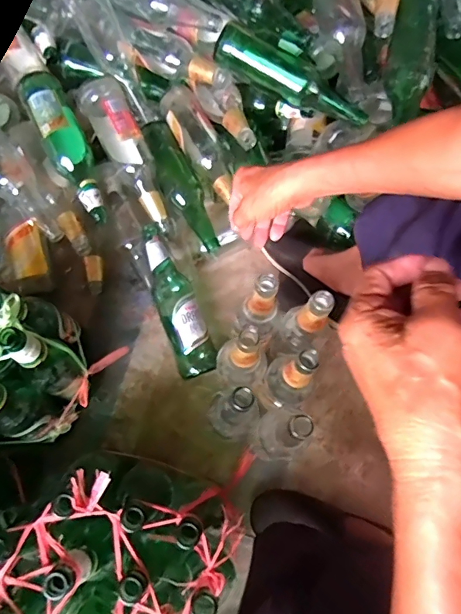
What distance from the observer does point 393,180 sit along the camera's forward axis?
1.247 ft

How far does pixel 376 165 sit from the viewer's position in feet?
1.243

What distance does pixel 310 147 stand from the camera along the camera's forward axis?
772 millimetres

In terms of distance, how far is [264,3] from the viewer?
67.0 cm

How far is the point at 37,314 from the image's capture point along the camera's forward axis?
24.59 inches

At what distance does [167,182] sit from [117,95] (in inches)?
6.50

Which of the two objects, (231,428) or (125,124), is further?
(125,124)

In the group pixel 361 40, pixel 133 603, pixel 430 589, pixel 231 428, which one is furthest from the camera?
pixel 361 40

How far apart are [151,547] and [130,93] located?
70.8 cm

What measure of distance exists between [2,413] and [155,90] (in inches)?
25.00

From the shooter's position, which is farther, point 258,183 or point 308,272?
point 308,272

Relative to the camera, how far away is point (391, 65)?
646mm

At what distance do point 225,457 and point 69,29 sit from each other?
781 millimetres

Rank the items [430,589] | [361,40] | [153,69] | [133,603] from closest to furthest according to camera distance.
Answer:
1. [430,589]
2. [133,603]
3. [361,40]
4. [153,69]

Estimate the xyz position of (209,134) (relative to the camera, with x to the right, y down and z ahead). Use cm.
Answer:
(-3.7, -30.8, 78.3)

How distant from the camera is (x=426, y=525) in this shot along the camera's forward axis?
211mm

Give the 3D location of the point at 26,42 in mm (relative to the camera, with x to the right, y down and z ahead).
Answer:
(-350, -454, 753)

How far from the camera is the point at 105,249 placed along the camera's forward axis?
793 mm

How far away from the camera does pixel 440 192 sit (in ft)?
1.186

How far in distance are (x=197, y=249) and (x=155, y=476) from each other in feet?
1.303

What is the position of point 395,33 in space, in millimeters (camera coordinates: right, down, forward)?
(254, -420, 675)

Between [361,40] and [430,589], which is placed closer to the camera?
[430,589]

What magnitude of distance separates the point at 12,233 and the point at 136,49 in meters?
0.382
